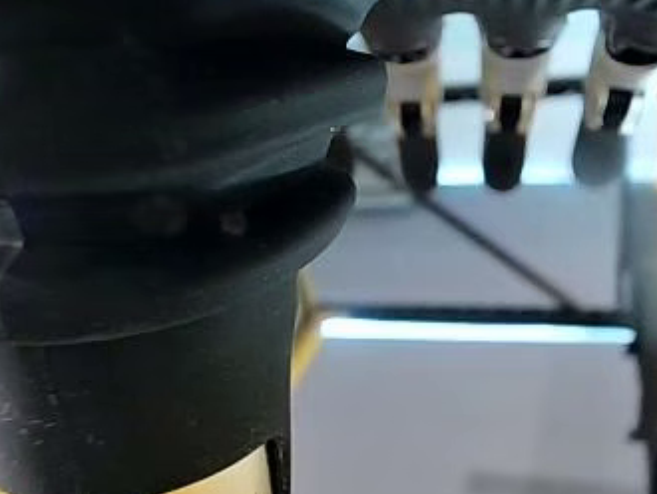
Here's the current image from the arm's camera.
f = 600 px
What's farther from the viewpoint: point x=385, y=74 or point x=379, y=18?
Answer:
point x=379, y=18
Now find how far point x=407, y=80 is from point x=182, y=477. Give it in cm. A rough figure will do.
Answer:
11
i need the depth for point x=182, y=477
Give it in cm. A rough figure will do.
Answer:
8
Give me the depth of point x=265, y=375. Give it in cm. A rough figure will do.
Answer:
8
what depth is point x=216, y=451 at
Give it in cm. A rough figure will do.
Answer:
9
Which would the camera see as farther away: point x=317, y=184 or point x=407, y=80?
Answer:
point x=407, y=80
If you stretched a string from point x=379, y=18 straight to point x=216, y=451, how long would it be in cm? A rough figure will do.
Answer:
9
